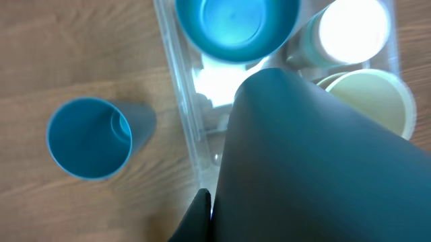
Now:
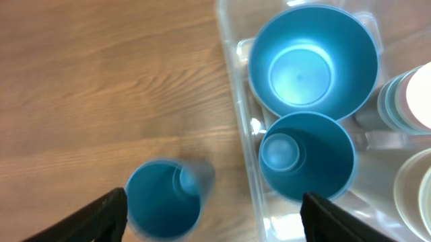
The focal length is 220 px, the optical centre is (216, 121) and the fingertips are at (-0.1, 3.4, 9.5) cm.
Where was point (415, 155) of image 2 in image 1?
[322, 80]
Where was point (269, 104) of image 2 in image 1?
[201, 46]
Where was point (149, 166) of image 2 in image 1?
[74, 105]
